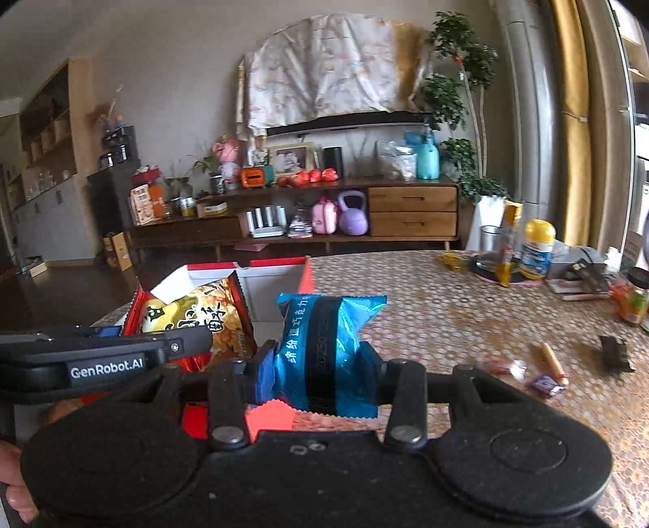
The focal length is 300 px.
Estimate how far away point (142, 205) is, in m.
2.100
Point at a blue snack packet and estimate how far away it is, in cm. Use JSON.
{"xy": [321, 369], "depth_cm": 11.7}
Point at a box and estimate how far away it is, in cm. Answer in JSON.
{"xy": [120, 246], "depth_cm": 212.5}
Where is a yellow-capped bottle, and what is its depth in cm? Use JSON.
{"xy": [539, 232], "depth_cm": 43.7}
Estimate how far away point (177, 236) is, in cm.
204.2
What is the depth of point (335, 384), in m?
0.115
